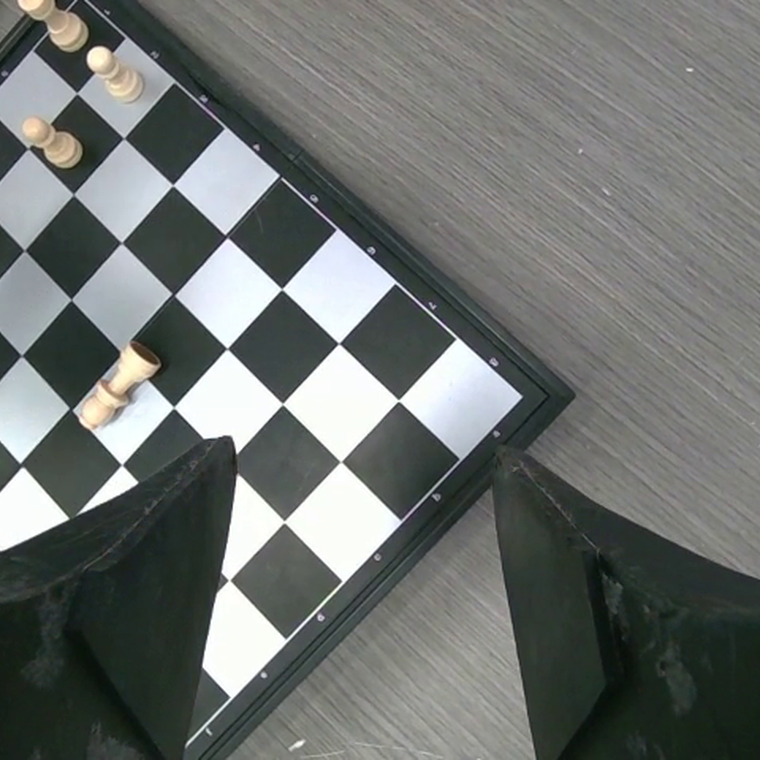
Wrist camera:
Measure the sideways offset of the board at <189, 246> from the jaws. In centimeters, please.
8.1 cm left
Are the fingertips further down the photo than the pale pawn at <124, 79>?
yes
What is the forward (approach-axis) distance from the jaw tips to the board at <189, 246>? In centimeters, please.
about 16.2 cm
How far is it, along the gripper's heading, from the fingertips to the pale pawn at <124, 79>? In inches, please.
about 8.7 in
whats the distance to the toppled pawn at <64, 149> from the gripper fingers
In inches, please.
about 9.8 in
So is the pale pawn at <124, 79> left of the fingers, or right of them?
left
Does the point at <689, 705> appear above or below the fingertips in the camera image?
below
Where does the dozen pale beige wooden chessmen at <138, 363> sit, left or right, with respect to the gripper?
left
